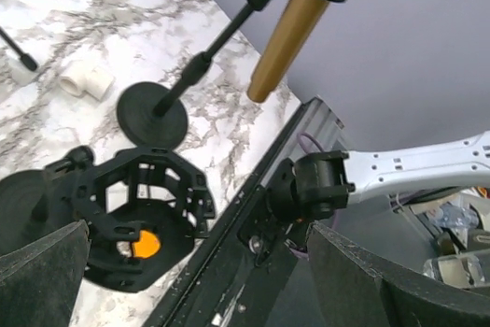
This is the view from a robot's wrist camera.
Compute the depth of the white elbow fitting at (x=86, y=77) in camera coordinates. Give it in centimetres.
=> 46.3 centimetres
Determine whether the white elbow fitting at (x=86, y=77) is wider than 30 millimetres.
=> yes
